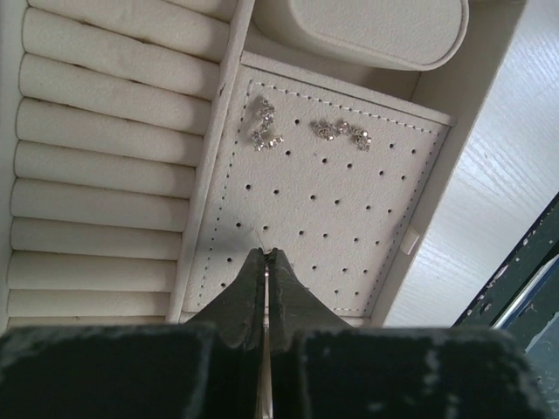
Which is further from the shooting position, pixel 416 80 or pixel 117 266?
pixel 416 80

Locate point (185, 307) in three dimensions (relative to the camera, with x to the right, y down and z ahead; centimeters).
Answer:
(-3.9, 4.1, 15.6)

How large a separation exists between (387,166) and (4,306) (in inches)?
6.28

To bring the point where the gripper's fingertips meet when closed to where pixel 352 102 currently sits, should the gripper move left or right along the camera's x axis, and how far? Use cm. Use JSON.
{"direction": "right", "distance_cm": 3.3}

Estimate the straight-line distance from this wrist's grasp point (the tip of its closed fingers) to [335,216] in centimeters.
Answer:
3.6

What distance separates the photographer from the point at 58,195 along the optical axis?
13.0 cm

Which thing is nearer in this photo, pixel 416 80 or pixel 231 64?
pixel 231 64

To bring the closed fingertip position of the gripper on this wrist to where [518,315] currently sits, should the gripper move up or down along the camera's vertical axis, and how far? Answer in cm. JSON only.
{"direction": "down", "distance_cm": 8.8}

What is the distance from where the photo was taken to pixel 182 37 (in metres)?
0.123

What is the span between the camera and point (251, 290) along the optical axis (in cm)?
9.8

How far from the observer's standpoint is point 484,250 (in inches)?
12.84

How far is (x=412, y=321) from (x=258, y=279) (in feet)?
0.878

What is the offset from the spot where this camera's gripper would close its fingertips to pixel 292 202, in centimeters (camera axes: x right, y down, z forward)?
(1.0, -2.1, 0.5)

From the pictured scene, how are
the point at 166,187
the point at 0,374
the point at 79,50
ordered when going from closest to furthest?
the point at 0,374, the point at 79,50, the point at 166,187

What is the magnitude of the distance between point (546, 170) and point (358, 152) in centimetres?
24.5

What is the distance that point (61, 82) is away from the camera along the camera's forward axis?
0.116 m

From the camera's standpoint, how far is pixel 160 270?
0.503 ft

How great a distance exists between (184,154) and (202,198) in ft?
0.058

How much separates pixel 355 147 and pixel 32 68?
0.116m

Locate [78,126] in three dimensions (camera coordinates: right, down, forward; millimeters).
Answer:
(-68, -28, 124)

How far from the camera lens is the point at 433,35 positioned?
134 mm

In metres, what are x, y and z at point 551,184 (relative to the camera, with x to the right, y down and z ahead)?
(0.231, -0.021, 0.321)

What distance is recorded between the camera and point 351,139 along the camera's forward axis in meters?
0.151

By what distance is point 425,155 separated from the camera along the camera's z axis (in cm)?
16.6

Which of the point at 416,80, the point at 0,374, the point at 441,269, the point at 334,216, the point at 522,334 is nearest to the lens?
the point at 0,374

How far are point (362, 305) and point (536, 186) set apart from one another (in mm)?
224

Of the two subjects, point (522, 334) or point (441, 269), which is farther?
point (522, 334)
